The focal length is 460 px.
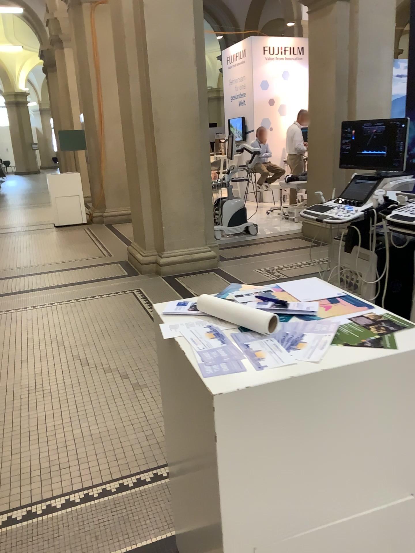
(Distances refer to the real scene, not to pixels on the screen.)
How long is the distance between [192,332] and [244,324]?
0.14 meters

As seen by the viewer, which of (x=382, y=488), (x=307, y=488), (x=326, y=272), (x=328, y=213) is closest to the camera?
(x=307, y=488)

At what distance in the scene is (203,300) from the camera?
1342 mm

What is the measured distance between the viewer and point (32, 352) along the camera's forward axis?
3.52 meters

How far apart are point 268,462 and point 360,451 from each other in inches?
9.8

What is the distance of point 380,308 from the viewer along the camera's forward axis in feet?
4.26

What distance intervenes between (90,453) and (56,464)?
17 cm

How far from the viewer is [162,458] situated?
2.25m

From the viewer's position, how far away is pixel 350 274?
3.47m

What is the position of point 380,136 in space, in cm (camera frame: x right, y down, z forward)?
(118, -95, 317)

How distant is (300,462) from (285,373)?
23 centimetres

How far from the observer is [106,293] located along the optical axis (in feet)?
15.6

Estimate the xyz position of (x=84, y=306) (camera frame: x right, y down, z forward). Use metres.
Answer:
(-1.19, 0.31, 4.44)

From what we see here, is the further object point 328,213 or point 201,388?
point 328,213

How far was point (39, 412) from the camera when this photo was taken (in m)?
2.72

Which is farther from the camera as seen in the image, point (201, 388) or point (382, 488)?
point (382, 488)

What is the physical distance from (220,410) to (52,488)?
5.04 feet

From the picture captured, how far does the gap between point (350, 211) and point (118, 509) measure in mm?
2329

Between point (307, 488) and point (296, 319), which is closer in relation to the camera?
point (307, 488)

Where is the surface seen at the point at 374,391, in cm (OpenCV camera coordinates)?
(38, 27, 107)

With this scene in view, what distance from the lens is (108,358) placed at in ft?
11.0

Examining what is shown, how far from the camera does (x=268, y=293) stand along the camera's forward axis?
1.45 metres

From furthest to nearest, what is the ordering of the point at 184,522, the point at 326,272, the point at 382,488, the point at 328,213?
the point at 326,272
the point at 328,213
the point at 184,522
the point at 382,488
